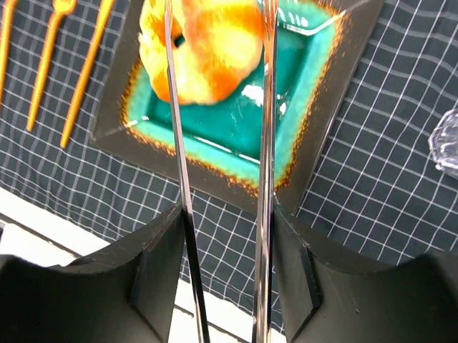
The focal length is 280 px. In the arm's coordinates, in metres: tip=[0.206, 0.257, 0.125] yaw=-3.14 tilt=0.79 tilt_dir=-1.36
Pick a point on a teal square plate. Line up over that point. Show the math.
Teal square plate: at (222, 132)
Going straight down, the gripper lands at: (252, 183)
Error right in the picture ≈ -0.029 m
Error up in the picture ≈ 0.046 m
Picture right, in the arm's axes = (cos(yaw), sin(yaw)) = (cos(-3.14), sin(-3.14)) = (-1.000, -0.002)
Picture up, in the arm's axes = (-sin(yaw), cos(yaw)) = (0.002, -1.000)
Move = error right * picture right + error up * picture up = -0.029 * (-1.000, -0.002) + 0.046 * (0.002, -1.000) = (0.029, -0.046) m
Target = tip + move = (0.206, 0.257) + (0.029, -0.046) = (0.235, 0.211) m
Length of the move = sqrt(0.029^2 + (-0.046)^2) = 0.054 m
Already lined up (within 0.02 m)? 0.054 >= 0.02, so no
